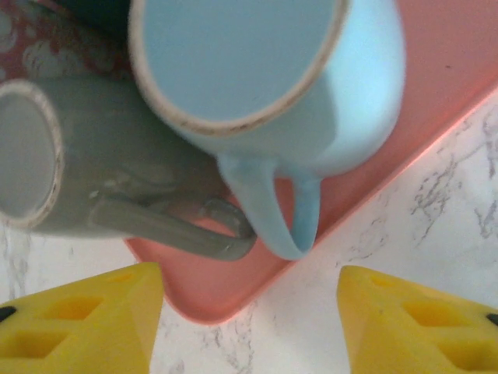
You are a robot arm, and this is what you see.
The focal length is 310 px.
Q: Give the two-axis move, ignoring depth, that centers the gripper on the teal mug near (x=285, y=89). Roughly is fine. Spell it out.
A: right one centimetre; up six centimetres
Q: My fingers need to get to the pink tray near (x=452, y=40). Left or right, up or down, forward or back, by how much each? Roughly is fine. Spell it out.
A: right nine centimetres; up six centimetres; forward eight centimetres
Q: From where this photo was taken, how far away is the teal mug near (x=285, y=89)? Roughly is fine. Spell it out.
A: six centimetres
